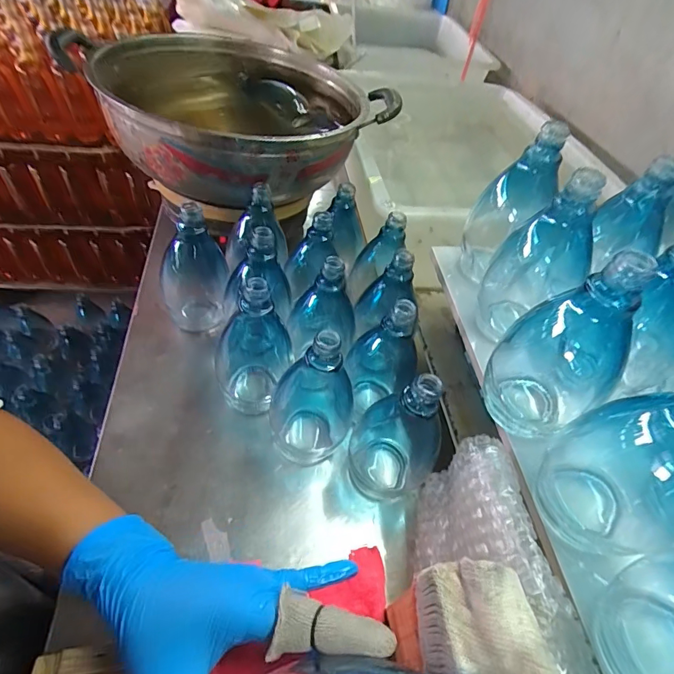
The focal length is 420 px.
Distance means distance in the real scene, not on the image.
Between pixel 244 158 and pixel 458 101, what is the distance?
0.684m

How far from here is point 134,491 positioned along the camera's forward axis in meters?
0.360

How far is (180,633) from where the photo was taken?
218 millimetres

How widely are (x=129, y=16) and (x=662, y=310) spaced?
1.529 metres

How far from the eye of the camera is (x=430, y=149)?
77.3 centimetres

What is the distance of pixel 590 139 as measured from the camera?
2.558 ft

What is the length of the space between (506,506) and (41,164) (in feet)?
4.222

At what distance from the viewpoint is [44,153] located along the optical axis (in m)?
1.033

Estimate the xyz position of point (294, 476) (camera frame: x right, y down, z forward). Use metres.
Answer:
(-0.039, 0.130, 0.387)

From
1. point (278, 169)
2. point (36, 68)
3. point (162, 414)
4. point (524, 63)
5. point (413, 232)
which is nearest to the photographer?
point (162, 414)

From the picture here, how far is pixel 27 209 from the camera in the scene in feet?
3.741

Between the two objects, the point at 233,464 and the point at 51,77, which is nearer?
the point at 233,464

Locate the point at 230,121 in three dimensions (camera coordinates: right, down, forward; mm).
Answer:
(-150, -304, 587)

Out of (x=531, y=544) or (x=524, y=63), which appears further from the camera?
(x=524, y=63)

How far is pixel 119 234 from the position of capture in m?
1.156

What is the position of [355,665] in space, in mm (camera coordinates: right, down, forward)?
(9, 162, 205)

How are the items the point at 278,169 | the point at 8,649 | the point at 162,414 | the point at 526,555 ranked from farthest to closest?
1. the point at 278,169
2. the point at 162,414
3. the point at 8,649
4. the point at 526,555

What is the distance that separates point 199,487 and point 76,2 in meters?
1.518

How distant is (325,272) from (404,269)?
85 mm

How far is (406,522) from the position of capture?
0.381 metres

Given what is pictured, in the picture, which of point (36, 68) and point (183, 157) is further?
point (36, 68)

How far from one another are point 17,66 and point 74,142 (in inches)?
6.62

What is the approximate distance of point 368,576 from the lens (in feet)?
1.044
